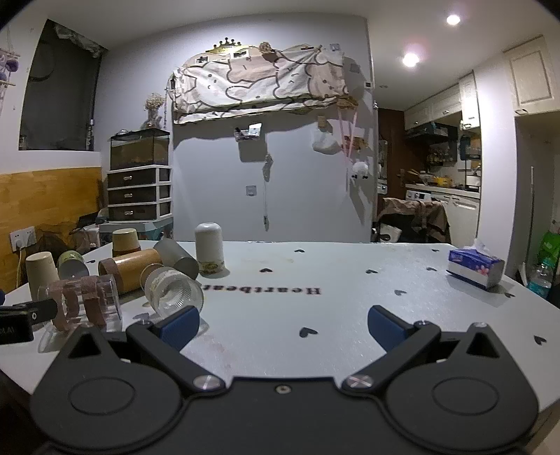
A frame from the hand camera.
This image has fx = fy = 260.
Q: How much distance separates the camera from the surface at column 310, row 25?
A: Roughly 113.5 cm.
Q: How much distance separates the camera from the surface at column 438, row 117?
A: Roughly 227.6 cm.
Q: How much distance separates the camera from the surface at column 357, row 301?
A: Roughly 43.4 cm.
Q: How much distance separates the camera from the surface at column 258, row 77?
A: Roughly 121.0 cm.
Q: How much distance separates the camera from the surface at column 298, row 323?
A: Roughly 36.8 cm.
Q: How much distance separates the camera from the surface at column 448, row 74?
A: Roughly 163.3 cm.
